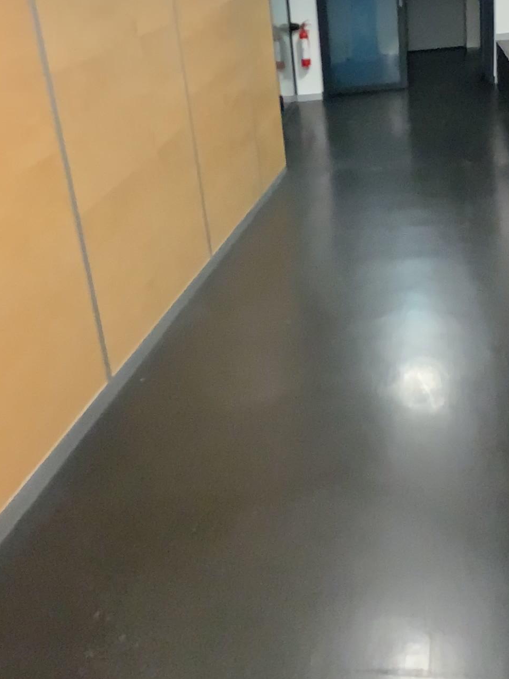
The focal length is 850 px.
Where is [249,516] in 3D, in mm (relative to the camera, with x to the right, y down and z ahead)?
(-12, 489, 2424)

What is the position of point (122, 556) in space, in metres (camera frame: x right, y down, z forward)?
(-0.35, 0.57, 2.31)

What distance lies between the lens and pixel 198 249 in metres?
4.58

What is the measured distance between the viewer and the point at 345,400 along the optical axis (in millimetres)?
3039

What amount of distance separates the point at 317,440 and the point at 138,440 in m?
0.61

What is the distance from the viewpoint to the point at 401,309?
3.81m

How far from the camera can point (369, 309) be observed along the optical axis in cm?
385

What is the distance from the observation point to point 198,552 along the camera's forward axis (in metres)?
2.29

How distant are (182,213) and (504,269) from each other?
163 cm

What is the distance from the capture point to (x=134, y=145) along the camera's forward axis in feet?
11.7

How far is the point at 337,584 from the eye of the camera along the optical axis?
2.11 m

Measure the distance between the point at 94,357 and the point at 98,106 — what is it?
94 centimetres

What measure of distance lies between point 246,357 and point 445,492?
1274 mm

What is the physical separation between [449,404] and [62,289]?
136 centimetres

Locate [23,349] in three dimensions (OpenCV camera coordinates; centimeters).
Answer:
(-69, 3, 256)

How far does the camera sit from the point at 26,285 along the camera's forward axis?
102 inches

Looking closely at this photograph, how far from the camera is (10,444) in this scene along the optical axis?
98.8 inches

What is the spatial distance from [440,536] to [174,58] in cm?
280
